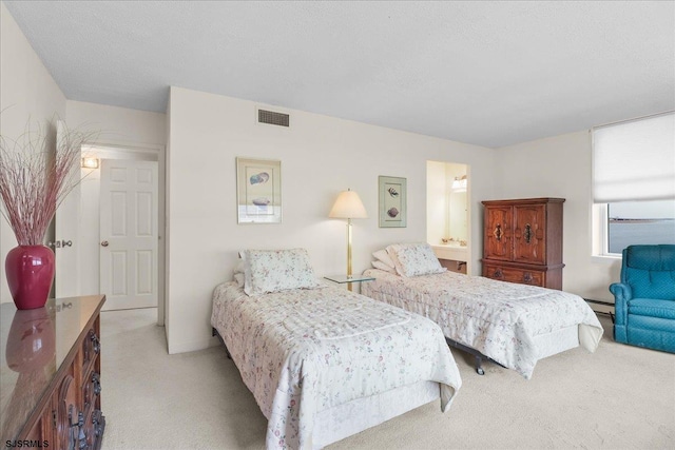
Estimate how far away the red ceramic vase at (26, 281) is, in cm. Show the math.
Edges: (29, 245), (29, 309)
Physical span ≈ 30.3 cm
Apparent span = 309 - 245 = 64 px
Focal length ≈ 330 px
Depth = focal length · physical span / apparent span = 330 · 30.3 / 64 = 156.2 cm
